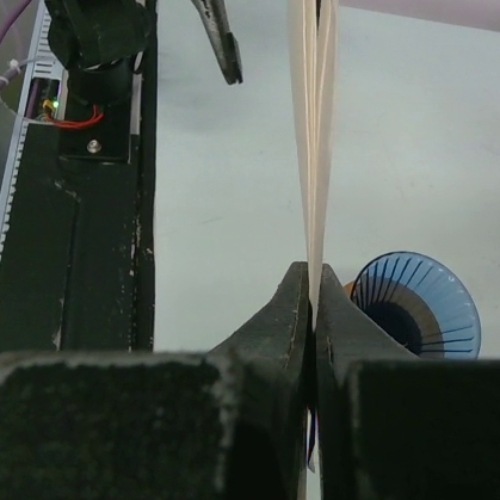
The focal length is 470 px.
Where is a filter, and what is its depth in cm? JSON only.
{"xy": [407, 291], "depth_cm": 35.7}
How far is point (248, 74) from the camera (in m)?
0.651
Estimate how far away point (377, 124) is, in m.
0.674
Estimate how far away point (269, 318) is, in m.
0.097
